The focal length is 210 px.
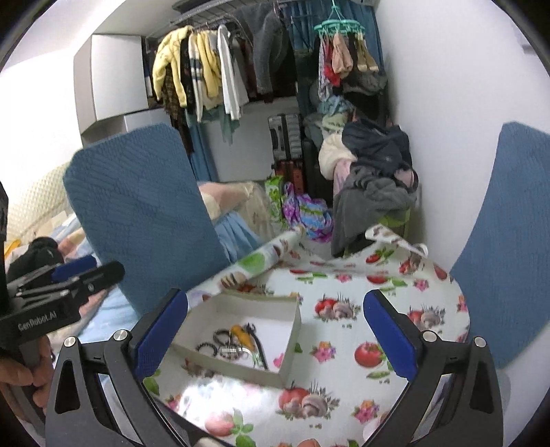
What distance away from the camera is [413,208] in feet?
3.33

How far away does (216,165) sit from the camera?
2.61 m

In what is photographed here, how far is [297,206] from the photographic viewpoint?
163.2 cm

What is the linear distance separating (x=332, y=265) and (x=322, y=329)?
1.424 feet

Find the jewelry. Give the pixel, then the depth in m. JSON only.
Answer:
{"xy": [234, 342], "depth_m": 0.444}

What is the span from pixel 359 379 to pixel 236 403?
255 millimetres

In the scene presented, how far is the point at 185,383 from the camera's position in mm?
353

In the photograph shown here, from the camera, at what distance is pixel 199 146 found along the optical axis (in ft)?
7.66

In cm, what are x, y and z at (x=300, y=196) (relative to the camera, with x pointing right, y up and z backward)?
(23.1, 28.0, -174.8)

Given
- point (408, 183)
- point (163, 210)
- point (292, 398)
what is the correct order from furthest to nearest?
point (408, 183), point (163, 210), point (292, 398)

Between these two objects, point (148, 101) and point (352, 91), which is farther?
point (148, 101)

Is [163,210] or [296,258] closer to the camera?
[163,210]

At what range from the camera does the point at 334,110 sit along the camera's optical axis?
4.440ft

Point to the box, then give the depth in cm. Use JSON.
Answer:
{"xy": [292, 330], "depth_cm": 36.0}

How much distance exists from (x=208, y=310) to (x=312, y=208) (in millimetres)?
1213

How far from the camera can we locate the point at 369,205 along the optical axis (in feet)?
2.59

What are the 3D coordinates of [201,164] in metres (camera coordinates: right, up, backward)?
(-0.882, 0.806, -2.446)

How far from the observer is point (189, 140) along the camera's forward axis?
1.71m

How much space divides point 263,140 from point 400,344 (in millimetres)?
2460
